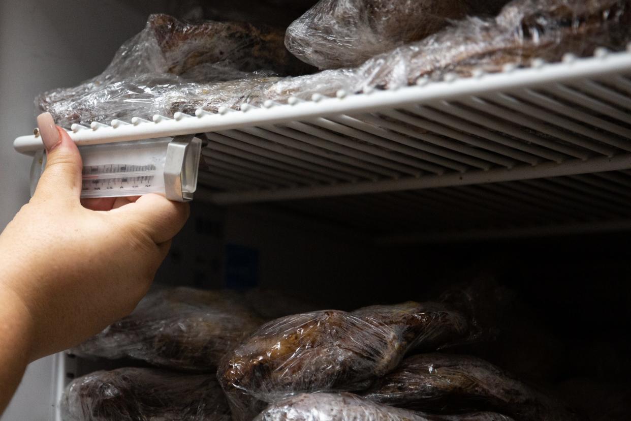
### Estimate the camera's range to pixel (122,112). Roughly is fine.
77 cm from the camera.

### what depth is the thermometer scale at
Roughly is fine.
74 cm or so.

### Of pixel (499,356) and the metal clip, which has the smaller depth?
Pretty sure it's the metal clip.

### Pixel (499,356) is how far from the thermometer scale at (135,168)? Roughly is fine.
My estimate is 40 cm.

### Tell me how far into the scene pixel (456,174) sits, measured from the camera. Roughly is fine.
79 cm.

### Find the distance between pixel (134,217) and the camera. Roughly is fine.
Pixel (134,217) sits about 72 cm away.

